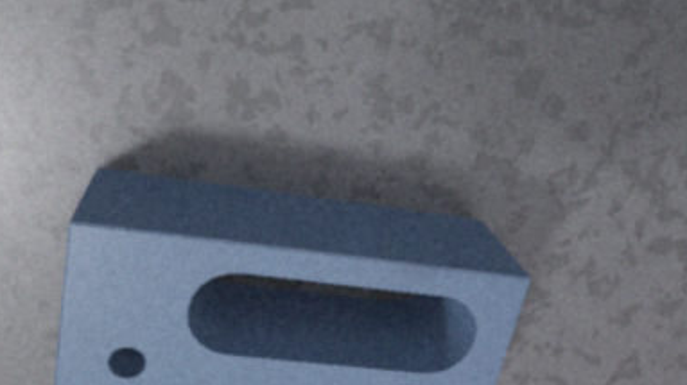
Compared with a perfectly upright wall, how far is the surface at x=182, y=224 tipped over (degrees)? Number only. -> 0
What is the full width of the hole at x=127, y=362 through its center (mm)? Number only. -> 8
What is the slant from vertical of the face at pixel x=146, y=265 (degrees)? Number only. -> 90
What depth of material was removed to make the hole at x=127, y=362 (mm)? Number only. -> 8
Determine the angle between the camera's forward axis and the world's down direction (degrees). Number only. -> 24
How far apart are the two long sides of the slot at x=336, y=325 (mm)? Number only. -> 20
